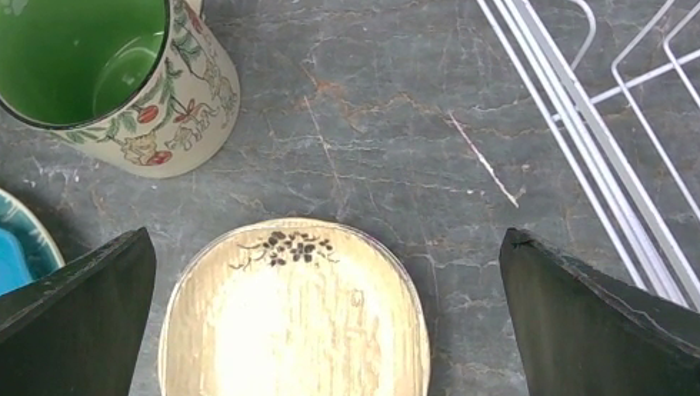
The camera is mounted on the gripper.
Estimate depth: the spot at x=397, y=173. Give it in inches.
About 14.5 inches
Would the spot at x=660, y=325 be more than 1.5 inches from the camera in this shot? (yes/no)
Yes
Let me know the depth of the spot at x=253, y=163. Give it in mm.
About 381 millimetres
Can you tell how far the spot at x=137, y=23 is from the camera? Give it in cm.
About 35.9 centimetres
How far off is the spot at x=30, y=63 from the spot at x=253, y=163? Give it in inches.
About 5.3 inches
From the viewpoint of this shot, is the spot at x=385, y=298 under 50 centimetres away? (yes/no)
Yes
